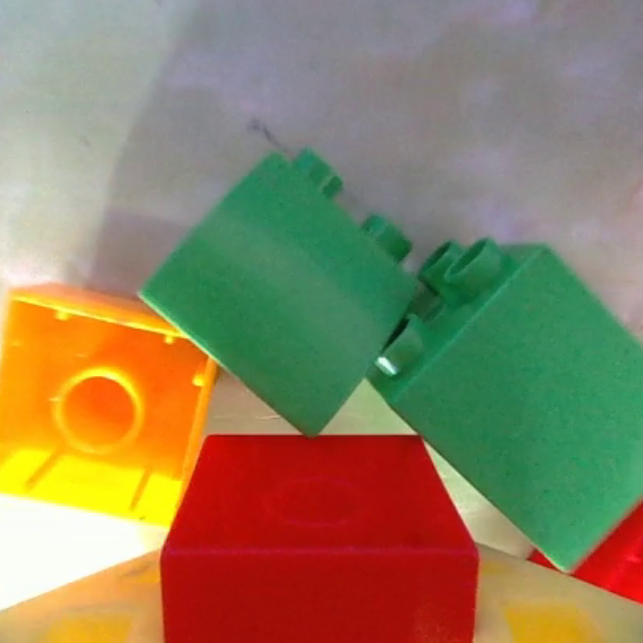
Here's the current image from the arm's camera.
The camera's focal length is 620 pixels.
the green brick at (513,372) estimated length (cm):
5
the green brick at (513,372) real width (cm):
3
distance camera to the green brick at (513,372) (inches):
3
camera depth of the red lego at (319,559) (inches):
2
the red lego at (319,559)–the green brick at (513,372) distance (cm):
4
